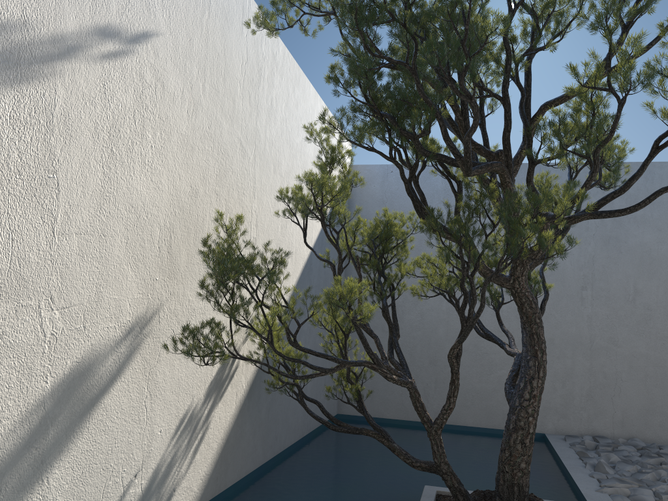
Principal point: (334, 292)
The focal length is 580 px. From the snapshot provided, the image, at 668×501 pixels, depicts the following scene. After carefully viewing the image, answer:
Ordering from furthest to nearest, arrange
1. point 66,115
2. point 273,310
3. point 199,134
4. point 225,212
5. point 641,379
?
point 641,379
point 225,212
point 199,134
point 273,310
point 66,115

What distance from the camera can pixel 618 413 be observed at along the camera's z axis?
5.65m

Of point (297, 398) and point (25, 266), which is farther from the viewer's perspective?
point (297, 398)

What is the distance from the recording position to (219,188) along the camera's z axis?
3.21 m

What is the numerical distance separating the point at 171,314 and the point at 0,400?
41.0 inches

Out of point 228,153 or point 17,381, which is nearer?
point 17,381

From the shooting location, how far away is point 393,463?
4.49m

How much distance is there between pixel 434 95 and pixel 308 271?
2.63 m

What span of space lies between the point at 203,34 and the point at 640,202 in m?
2.22

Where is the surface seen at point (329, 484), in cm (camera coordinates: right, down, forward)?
(-3, 128, 385)

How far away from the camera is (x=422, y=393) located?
241 inches

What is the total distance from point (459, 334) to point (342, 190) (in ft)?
3.04

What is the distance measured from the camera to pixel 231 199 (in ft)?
11.1

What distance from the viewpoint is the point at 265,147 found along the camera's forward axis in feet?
12.7

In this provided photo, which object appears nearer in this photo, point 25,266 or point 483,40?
point 25,266

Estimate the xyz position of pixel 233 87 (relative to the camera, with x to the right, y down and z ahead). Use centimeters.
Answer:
(-58, -118, 333)

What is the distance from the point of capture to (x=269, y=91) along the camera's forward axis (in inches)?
153

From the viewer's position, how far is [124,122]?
234cm

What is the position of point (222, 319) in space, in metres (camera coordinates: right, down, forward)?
(-0.64, 0.16, 3.33)

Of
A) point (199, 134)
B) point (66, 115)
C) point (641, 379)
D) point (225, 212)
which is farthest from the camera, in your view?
point (641, 379)

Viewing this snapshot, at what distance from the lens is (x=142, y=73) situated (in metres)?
2.44

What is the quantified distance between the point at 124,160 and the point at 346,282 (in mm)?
1146

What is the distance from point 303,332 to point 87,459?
2.82m
